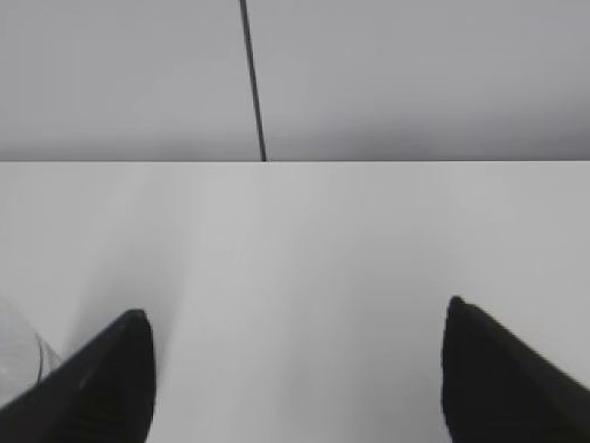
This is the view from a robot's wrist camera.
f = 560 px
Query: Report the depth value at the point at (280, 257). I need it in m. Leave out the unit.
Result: 0.390
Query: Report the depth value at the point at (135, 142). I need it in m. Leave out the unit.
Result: 0.464
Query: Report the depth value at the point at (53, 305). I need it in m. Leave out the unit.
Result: 0.379
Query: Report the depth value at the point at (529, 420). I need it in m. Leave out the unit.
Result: 0.085
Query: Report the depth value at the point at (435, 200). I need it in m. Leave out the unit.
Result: 0.409
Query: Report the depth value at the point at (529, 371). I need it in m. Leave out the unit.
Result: 0.087
